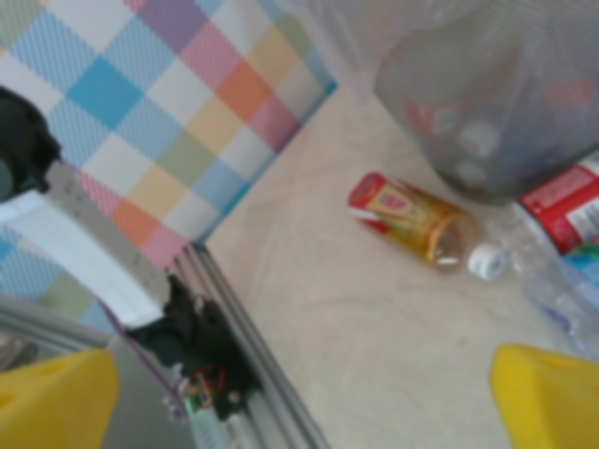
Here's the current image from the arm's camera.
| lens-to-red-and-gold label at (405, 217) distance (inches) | 14.9 |
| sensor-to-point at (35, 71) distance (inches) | 22.4 |
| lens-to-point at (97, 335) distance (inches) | 30.0 |
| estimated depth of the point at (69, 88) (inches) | 23.4 |
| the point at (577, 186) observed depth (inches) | 11.6 |
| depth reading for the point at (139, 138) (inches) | 26.5 |
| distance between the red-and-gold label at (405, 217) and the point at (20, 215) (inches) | 13.8 |
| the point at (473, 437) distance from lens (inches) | 11.7 |
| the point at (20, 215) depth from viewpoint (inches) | 12.4 |
